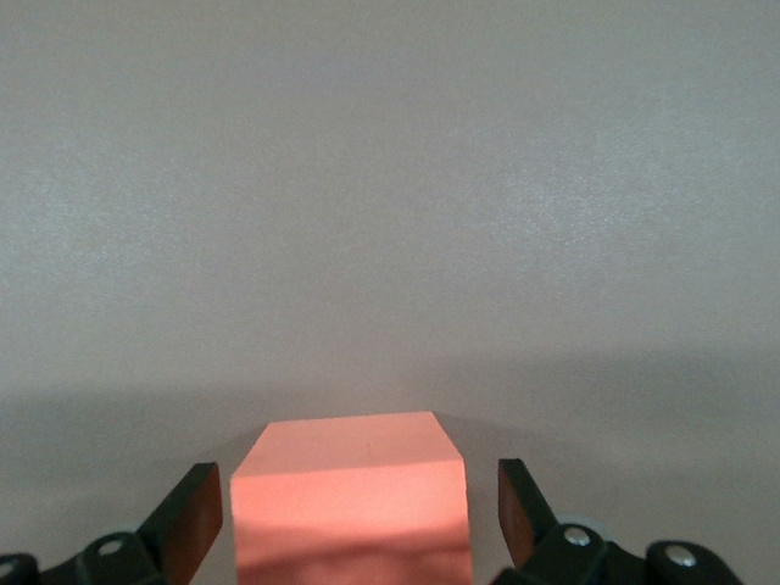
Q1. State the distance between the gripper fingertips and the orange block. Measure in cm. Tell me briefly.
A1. The fingertips are 4.4 centimeters from the orange block.

